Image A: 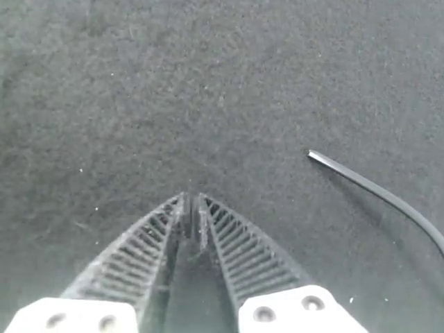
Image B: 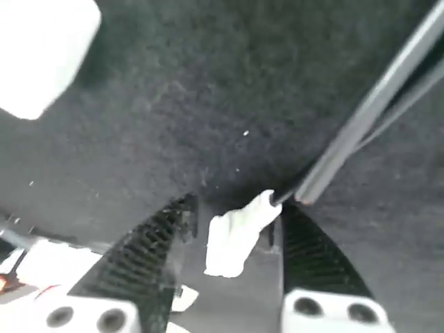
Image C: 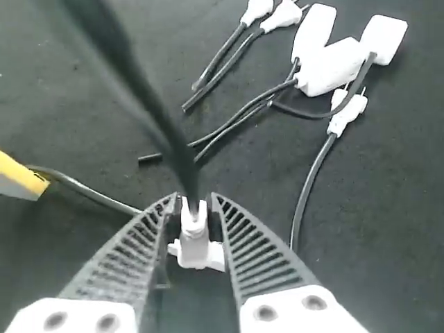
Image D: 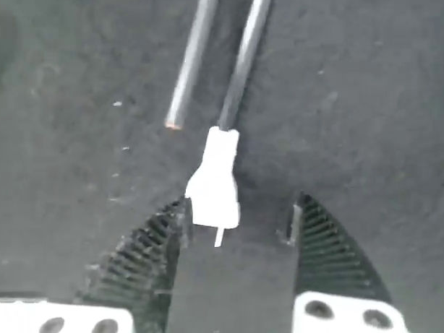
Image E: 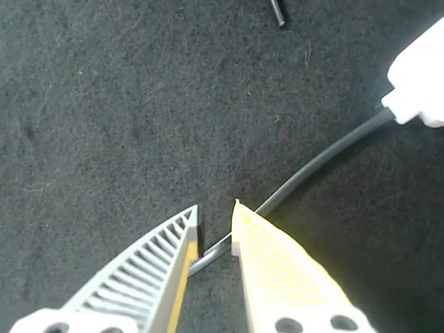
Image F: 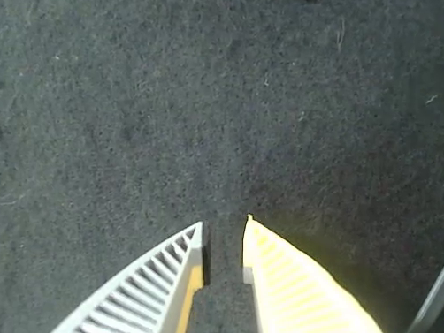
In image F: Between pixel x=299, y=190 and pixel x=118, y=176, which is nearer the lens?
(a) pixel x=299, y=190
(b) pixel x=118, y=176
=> (a) pixel x=299, y=190
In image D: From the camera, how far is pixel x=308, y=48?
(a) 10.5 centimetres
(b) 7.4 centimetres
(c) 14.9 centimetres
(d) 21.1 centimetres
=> (a) 10.5 centimetres
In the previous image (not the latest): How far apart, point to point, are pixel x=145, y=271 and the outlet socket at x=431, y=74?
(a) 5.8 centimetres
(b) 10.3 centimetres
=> (b) 10.3 centimetres
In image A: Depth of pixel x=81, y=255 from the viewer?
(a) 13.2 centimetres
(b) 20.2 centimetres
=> (a) 13.2 centimetres
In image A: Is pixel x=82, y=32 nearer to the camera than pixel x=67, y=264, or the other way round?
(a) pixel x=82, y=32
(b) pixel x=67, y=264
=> (b) pixel x=67, y=264
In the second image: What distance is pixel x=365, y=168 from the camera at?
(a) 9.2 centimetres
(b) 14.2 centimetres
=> (a) 9.2 centimetres
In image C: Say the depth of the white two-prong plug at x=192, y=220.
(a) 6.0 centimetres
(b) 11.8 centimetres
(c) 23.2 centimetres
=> (b) 11.8 centimetres
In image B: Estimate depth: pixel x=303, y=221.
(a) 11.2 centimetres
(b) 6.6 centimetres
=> (a) 11.2 centimetres
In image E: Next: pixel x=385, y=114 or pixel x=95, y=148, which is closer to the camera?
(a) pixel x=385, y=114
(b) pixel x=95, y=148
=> (a) pixel x=385, y=114
